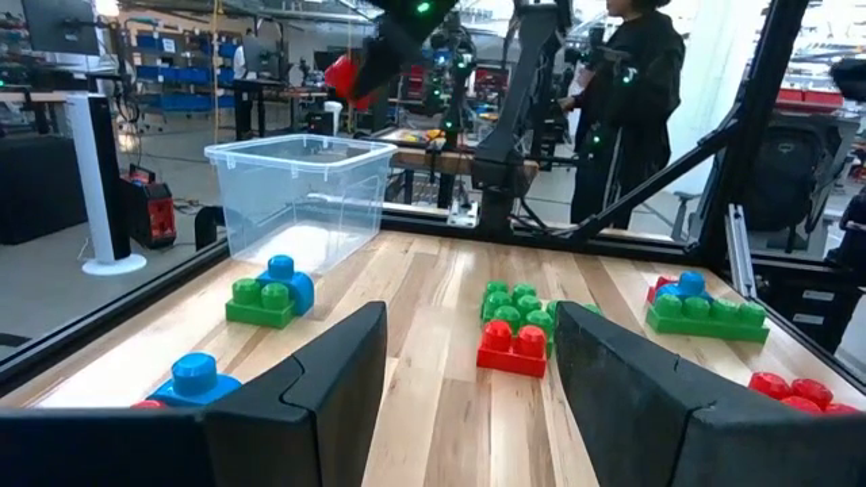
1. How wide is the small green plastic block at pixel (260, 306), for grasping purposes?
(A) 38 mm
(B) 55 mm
(A)
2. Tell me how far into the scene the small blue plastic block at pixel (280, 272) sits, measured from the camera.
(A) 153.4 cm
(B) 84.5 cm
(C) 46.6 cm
(C)
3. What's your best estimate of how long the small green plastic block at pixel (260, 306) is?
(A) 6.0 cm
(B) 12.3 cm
(A)
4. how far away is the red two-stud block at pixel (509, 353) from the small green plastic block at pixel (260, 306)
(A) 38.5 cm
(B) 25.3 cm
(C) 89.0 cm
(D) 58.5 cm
(B)
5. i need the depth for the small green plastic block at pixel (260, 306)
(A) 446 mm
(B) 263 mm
(A)
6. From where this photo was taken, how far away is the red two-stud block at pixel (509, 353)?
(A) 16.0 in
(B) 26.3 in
(A)
